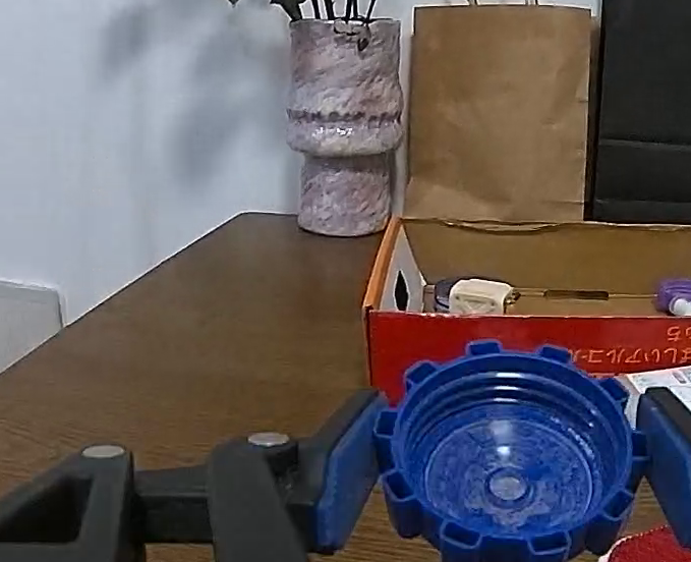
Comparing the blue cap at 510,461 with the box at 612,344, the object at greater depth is the box.
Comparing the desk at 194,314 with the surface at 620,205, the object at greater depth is the surface at 620,205.
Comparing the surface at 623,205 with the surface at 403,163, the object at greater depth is the surface at 403,163.
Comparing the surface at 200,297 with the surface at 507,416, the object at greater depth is the surface at 200,297.
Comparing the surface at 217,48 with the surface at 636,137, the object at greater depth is the surface at 217,48.
